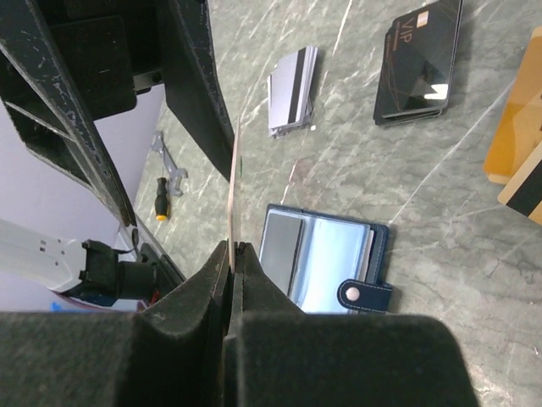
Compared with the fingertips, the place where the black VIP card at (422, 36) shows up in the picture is higher.
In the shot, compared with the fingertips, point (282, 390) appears lower.
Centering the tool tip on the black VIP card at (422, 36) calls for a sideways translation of 13.7 cm to the right.
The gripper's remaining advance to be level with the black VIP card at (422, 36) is 19.8 cm.
